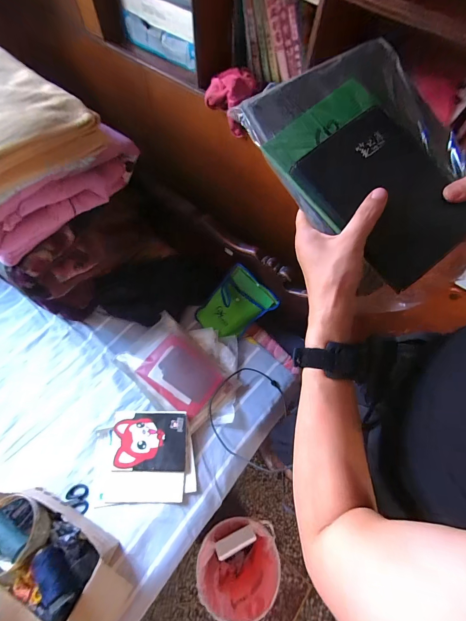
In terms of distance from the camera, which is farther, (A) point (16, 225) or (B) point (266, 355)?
(B) point (266, 355)

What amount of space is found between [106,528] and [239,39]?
120.5 centimetres

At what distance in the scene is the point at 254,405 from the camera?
84.1 centimetres

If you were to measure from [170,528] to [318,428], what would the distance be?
0.659 m

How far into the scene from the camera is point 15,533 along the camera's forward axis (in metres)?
0.616

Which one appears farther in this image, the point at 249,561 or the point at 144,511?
the point at 249,561

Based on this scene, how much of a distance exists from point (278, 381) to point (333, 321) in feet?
2.021

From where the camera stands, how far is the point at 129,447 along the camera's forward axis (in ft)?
2.570

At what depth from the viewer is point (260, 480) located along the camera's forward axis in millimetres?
1230

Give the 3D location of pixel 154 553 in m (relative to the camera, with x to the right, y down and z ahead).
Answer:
(-0.187, 0.583, 0.707)

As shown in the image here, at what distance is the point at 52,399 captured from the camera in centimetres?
83.8

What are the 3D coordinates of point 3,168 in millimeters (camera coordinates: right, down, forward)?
(-449, -278, 569)

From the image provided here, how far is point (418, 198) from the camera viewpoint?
1.142 feet

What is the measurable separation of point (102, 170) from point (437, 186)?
75.9cm

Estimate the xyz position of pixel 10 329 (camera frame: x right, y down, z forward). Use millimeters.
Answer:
(-684, 57, 900)

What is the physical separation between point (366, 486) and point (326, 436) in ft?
0.168

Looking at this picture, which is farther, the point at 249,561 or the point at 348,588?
the point at 249,561

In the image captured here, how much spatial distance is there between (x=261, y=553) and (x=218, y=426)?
0.610 meters

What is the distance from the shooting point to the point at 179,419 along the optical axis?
0.777 meters

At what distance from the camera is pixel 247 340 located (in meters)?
0.917

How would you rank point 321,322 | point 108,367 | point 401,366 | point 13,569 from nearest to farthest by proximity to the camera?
point 321,322 < point 401,366 < point 13,569 < point 108,367

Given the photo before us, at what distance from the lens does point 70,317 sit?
0.928 meters

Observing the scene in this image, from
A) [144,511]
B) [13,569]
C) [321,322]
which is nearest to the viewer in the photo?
[321,322]
